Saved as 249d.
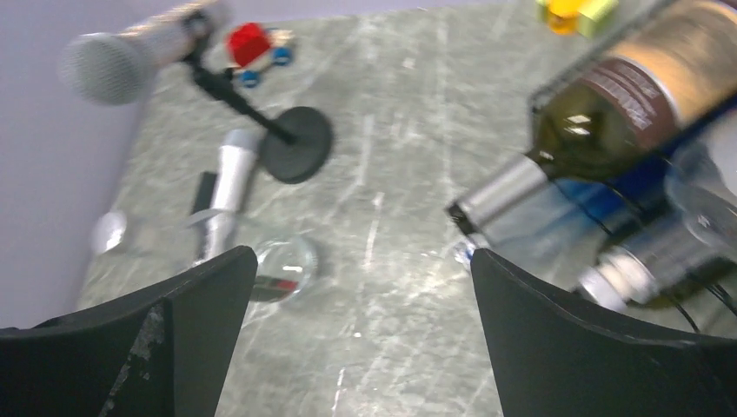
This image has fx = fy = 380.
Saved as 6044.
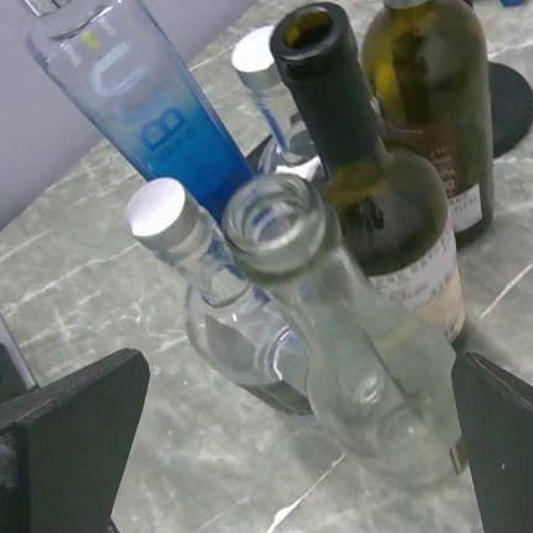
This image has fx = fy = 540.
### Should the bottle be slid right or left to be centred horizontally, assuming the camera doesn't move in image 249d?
left

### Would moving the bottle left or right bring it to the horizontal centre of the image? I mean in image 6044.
right

